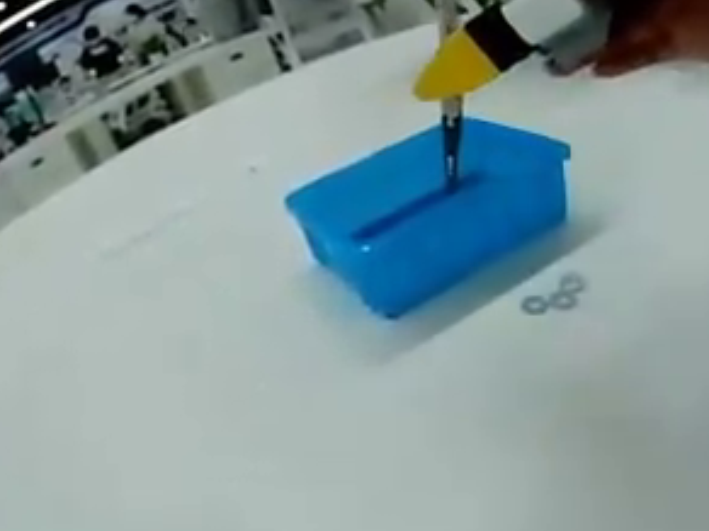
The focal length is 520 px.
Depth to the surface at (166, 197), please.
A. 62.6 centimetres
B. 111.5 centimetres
A
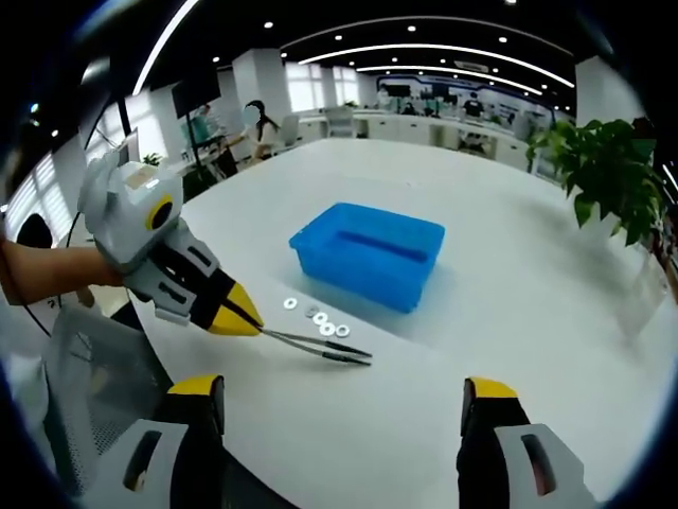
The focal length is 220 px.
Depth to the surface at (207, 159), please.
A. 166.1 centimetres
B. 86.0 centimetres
A
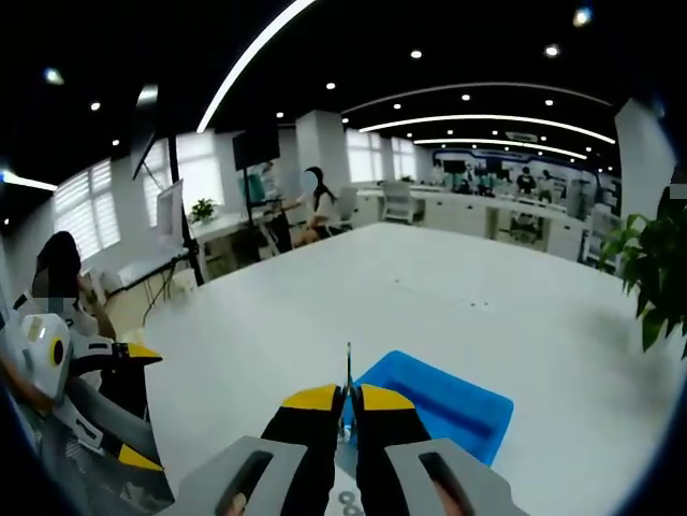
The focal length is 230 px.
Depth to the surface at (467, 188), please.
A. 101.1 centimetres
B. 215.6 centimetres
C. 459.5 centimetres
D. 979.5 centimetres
C
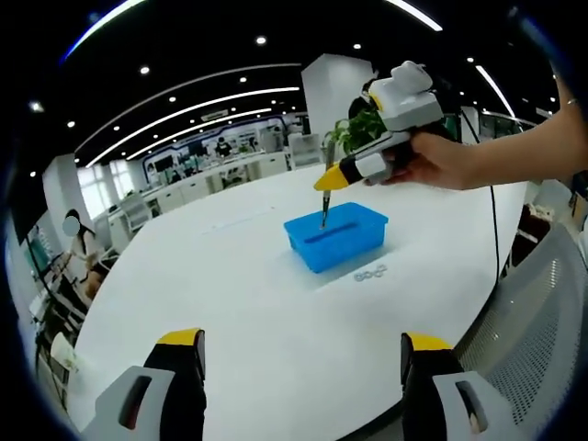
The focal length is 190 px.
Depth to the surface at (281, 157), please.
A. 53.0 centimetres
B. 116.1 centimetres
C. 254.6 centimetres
C
